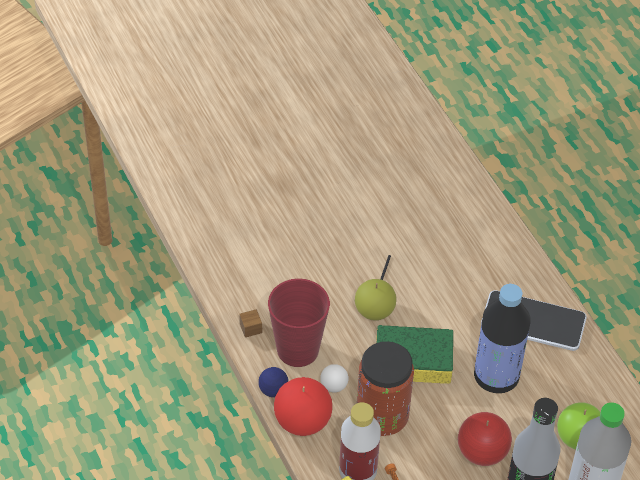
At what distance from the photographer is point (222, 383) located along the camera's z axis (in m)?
3.296

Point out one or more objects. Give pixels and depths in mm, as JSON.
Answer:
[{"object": "cube", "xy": [250, 323], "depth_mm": 2534}, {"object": "bottle", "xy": [502, 341], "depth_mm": 2400}]

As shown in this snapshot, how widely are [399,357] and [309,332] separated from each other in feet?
0.469

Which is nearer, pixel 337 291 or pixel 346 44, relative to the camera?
pixel 337 291

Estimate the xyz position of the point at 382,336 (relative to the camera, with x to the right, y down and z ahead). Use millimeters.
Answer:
(89, 138, 2510)

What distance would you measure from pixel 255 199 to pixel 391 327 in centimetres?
33.8

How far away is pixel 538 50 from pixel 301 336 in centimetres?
161.1

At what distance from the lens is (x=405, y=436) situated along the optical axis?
245.0 cm

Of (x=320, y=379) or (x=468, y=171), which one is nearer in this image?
(x=320, y=379)

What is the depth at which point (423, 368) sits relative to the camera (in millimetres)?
2479

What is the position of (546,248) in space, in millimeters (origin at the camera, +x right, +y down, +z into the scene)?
(454, 17, 3517)

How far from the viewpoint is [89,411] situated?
3.251 meters

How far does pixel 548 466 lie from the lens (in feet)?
7.435

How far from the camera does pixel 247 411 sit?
10.689ft

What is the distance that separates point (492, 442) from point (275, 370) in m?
0.323

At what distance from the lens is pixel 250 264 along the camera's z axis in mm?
2635

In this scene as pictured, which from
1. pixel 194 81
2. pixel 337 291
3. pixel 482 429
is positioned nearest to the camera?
pixel 482 429

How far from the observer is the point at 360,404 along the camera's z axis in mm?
2310
